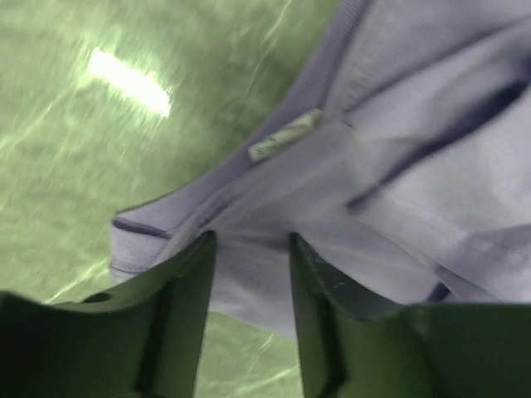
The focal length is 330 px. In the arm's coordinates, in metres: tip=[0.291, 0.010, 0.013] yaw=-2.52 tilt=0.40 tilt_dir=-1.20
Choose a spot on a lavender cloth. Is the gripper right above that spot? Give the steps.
Lavender cloth: pixel (406, 188)
Spot straight below the gripper: (251, 236)
Offset right in the picture ≈ 0.069 m
Offset up in the picture ≈ 0.024 m
Picture right, in the arm's axes = (cos(yaw), sin(yaw)) = (cos(-2.52), sin(-2.52)) = (-0.813, -0.582)
Picture up, in the arm's axes = (-sin(yaw), cos(yaw)) = (0.582, -0.813)
Move = offset right × picture right + offset up × picture up = 0.069 × (-0.813, -0.582) + 0.024 × (0.582, -0.813) = (-0.042, -0.060) m
New position = tip + move = (0.291, 0.010) + (-0.042, -0.060) = (0.249, -0.050) m
Distance to move = √((-0.042)² + (-0.060)²) = 0.073 m
Lined up (within 0.02 m)? 0.073 ≥ 0.02, so no
